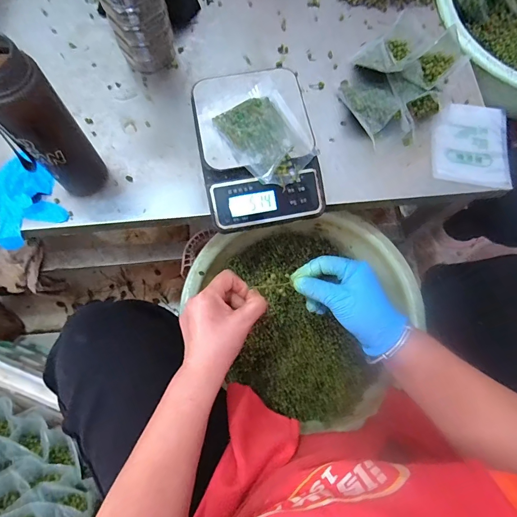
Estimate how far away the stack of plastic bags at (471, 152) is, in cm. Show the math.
Opposite edges: (471, 105), (471, 184)
Actual size ~ 11.7 cm
Apparent size = 184 - 105 = 79 px
Focal length ~ 350 px
Depth = focal length * actual size / apparent size = 350 * 11.7 / 79 = 51.8 cm
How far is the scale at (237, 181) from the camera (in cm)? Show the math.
Opposite edges: (245, 72), (274, 223)
Actual size ~ 20.9 cm
Apparent size = sqrt((274 - 245)**2 + (223 - 72)**2) = 154 px
Depth = focal length * actual size / apparent size = 350 * 20.9 / 154 = 47.5 cm
